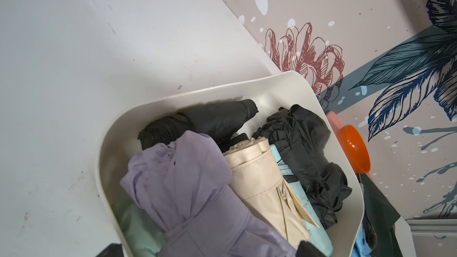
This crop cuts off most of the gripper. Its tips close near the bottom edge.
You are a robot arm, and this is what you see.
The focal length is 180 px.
from the fingertips, is the cream storage box at (112,134) under 6.5 inches away Yes.
from the fingertips, is the lilac umbrella at (198,213) under 0.4 inches away No.
